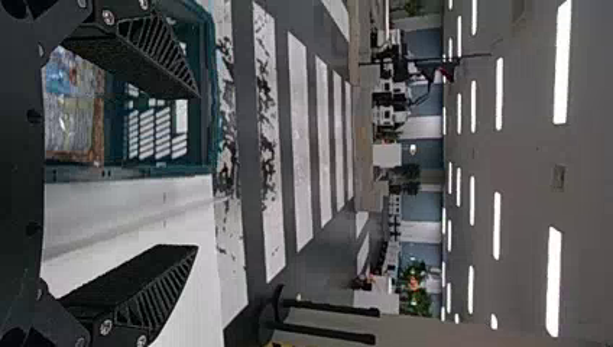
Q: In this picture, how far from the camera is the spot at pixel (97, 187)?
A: 16.5 inches
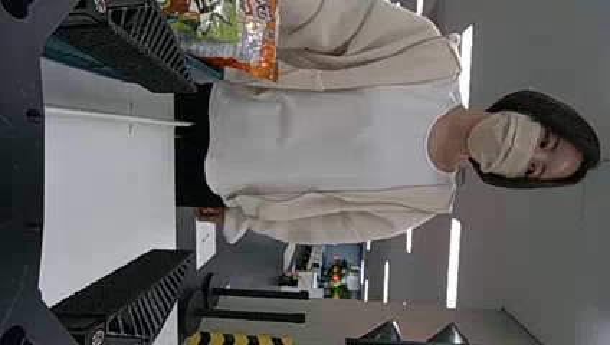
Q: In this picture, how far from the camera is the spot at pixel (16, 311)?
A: 4.7 inches
